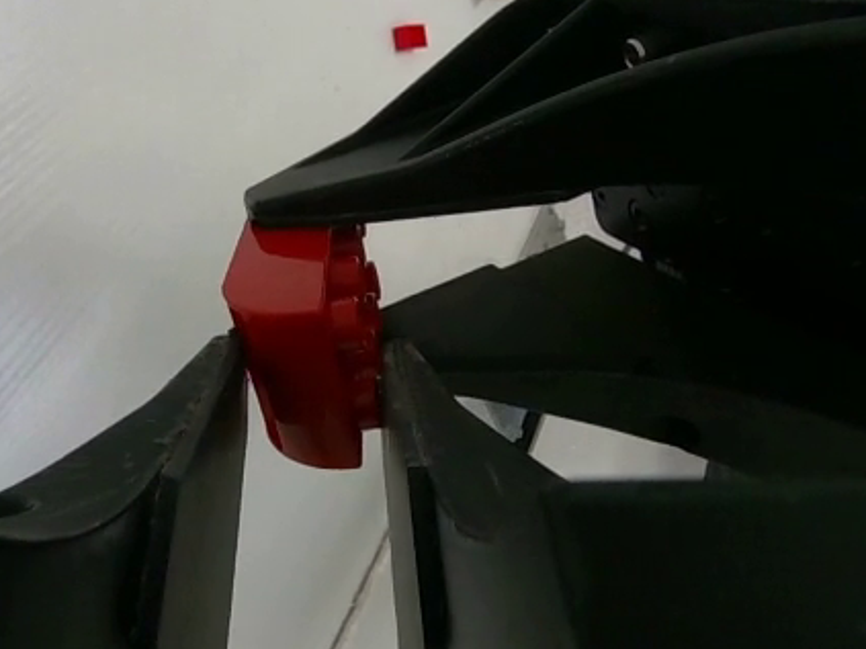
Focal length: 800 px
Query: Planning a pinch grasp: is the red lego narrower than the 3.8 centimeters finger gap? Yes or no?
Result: yes
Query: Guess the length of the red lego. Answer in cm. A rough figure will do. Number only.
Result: 4
